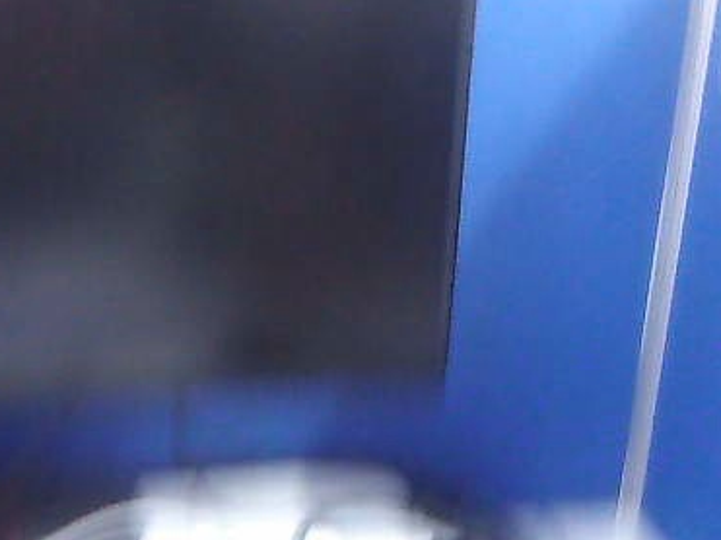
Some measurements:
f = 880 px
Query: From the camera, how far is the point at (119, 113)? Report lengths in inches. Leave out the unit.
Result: 16.2
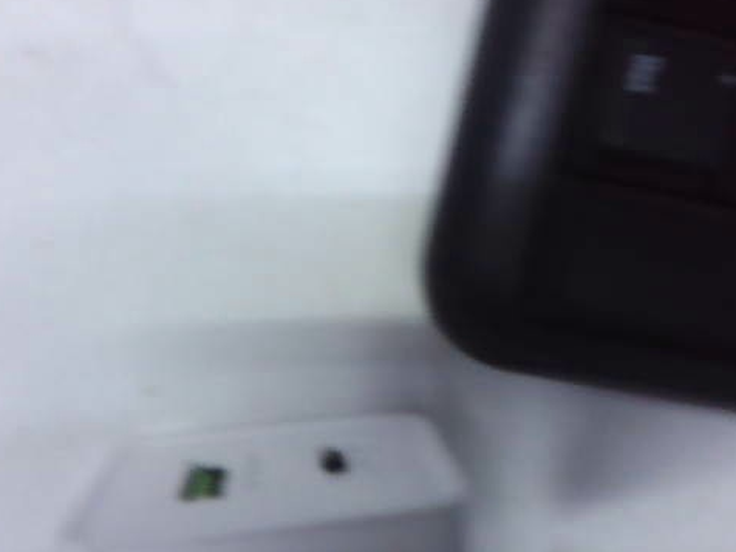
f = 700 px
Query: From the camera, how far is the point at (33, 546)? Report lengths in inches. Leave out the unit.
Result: 4.1
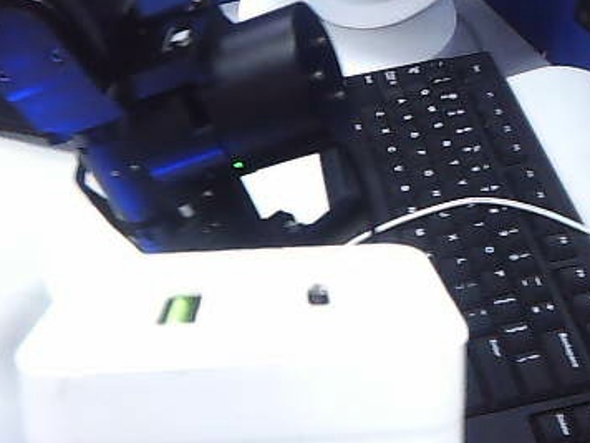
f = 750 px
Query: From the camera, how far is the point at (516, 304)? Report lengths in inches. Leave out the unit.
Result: 17.4
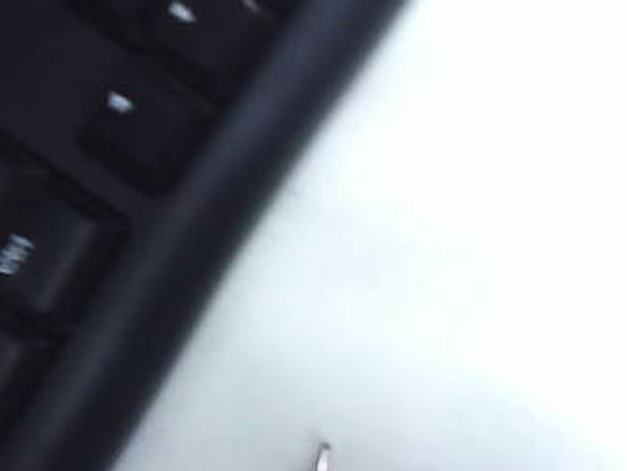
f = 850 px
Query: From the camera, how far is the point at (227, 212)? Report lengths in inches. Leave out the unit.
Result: 6.0
